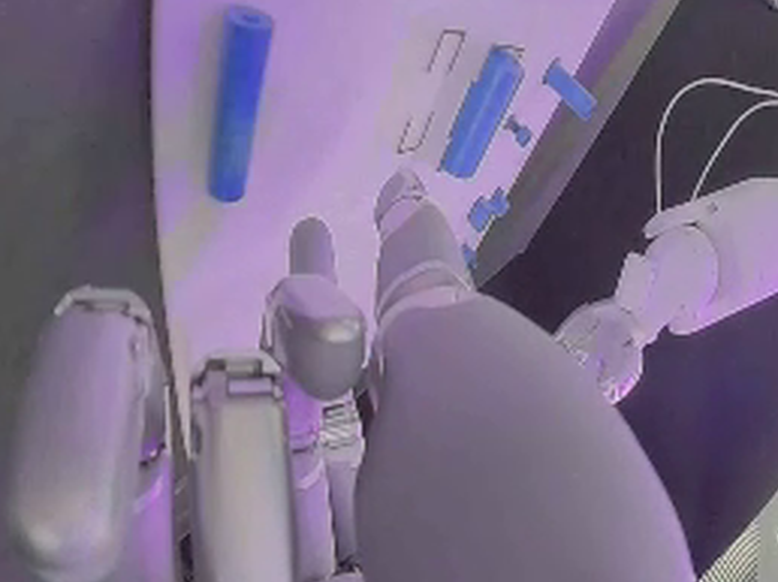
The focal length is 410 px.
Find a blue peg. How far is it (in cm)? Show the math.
Position in the image: (239, 104)
Edges: (229, 201), (249, 6)
Apparent size = √((249 - 229)² + (201 - 6)²) = 196 px
Real size ≈ 5.0 cm
Depth = focal length × real size / apparent size = 410 × 5.0 / 196 = 10.5 cm
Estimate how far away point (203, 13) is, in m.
0.092
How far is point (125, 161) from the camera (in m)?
0.105
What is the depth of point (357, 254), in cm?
26.2
